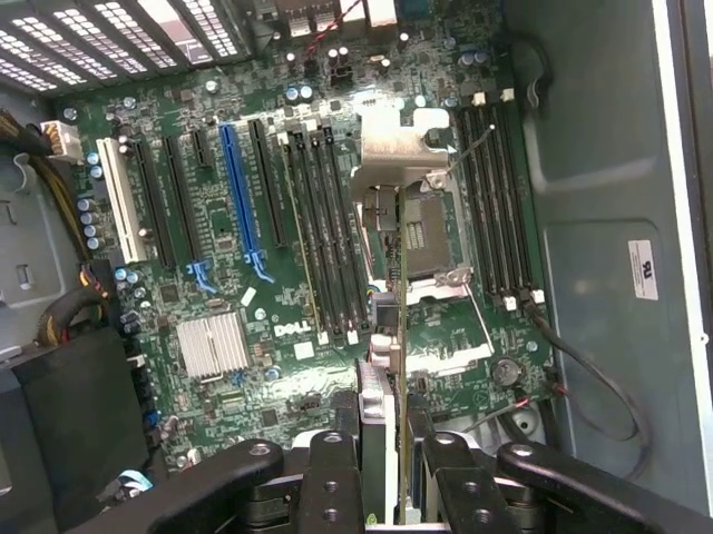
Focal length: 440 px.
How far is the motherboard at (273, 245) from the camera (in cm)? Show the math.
True size ≈ 30.4 cm
Edge pixels: (116, 280), (528, 190)
Apparent size = sqrt((528 - 116)^2 + (280 - 190)^2) = 422 px
Depth = focal length * true size / apparent size = 440 * 30.4 / 422 = 31.7 cm
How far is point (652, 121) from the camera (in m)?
0.194
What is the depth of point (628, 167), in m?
0.216
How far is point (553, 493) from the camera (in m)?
0.092
